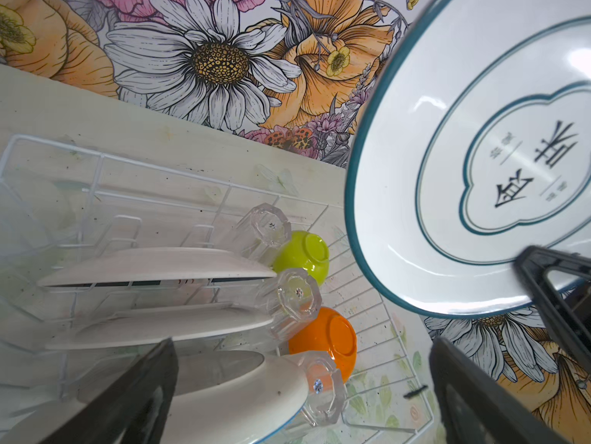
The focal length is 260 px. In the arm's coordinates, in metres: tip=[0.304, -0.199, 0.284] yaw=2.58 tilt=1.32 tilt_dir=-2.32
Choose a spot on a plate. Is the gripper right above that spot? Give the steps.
Plate: pixel (517, 144)
Going straight down, the gripper lands at: (204, 406)
Error right in the image ≈ 0.058 m
Error up in the image ≈ 0.072 m
Image right, in the arm's axes = (cos(yaw), sin(yaw)) = (cos(2.58), sin(2.58)) = (-0.846, 0.533)
Image up, in the arm's axes = (-sin(yaw), cos(yaw)) = (-0.533, -0.846)
Move = error right · image right + error up · image up = 0.058 · (-0.846, 0.533) + 0.072 · (-0.533, -0.846) = (-0.087, -0.030) m
Target = tip + move = (0.304, -0.199) + (-0.087, -0.030) = (0.217, -0.229) m
Distance to move = √((-0.087)² + (-0.030)²) = 0.092 m
Lined up (within 0.02 m)? 0.092 ≥ 0.02, so no
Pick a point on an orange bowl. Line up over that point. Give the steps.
Orange bowl: pixel (328, 335)
Going straight down, the gripper lands at: (204, 406)
Error right in the image ≈ 0.194 m
Error up in the image ≈ 0.111 m
Image right, in the arm's axes = (cos(yaw), sin(yaw)) = (cos(2.58), sin(2.58)) = (-0.846, 0.533)
Image up, in the arm's axes = (-sin(yaw), cos(yaw)) = (-0.533, -0.846)
Move = error right · image right + error up · image up = 0.194 · (-0.846, 0.533) + 0.111 · (-0.533, -0.846) = (-0.223, 0.009) m
Target = tip + move = (0.304, -0.199) + (-0.223, 0.009) = (0.081, -0.190) m
Distance to move = √((-0.223)² + 0.009²) = 0.223 m
Lined up already (within 0.02 m)? 0.223 ≥ 0.02, so no
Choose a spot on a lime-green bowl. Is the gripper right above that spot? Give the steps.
Lime-green bowl: pixel (305, 253)
Going straight down, the gripper lands at: (204, 406)
Error right in the image ≈ 0.150 m
Error up in the image ≈ 0.222 m
Image right, in the arm's axes = (cos(yaw), sin(yaw)) = (cos(2.58), sin(2.58)) = (-0.846, 0.533)
Image up, in the arm's axes = (-sin(yaw), cos(yaw)) = (-0.533, -0.846)
Move = error right · image right + error up · image up = 0.150 · (-0.846, 0.533) + 0.222 · (-0.533, -0.846) = (-0.245, -0.108) m
Target = tip + move = (0.304, -0.199) + (-0.245, -0.108) = (0.059, -0.307) m
Distance to move = √((-0.245)² + (-0.108)²) = 0.268 m
Lined up (within 0.02 m)? 0.268 ≥ 0.02, so no
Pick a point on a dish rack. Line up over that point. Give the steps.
Dish rack: pixel (75, 203)
Going straight down, the gripper lands at: (204, 406)
Error right in the image ≈ -0.156 m
Error up in the image ≈ 0.209 m
Image right, in the arm's axes = (cos(yaw), sin(yaw)) = (cos(2.58), sin(2.58)) = (-0.846, 0.533)
Image up, in the arm's axes = (-sin(yaw), cos(yaw)) = (-0.533, -0.846)
Move = error right · image right + error up · image up = -0.156 · (-0.846, 0.533) + 0.209 · (-0.533, -0.846) = (0.021, -0.260) m
Target = tip + move = (0.304, -0.199) + (0.021, -0.260) = (0.325, -0.459) m
Distance to move = √(0.021² + (-0.260)²) = 0.261 m
Lined up already (within 0.02 m)? 0.261 ≥ 0.02, so no
